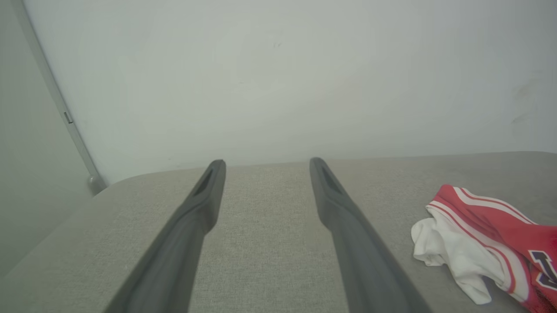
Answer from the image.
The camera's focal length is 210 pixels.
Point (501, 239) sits 211 millimetres from the camera.
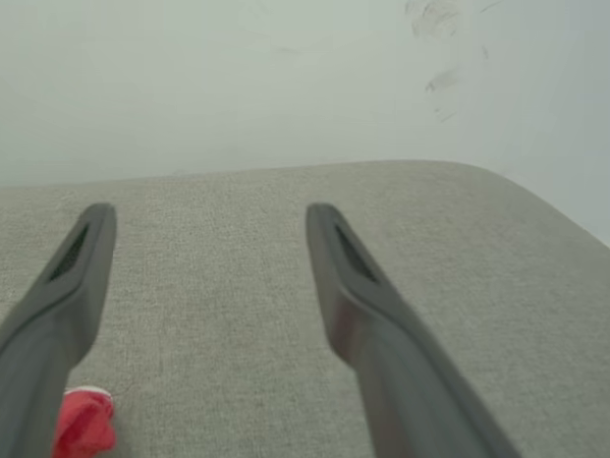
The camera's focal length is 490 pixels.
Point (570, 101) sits 717 millimetres from the camera.
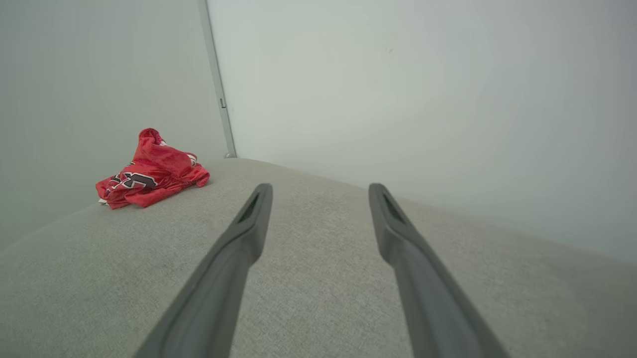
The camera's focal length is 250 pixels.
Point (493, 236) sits 330 millimetres from the camera.
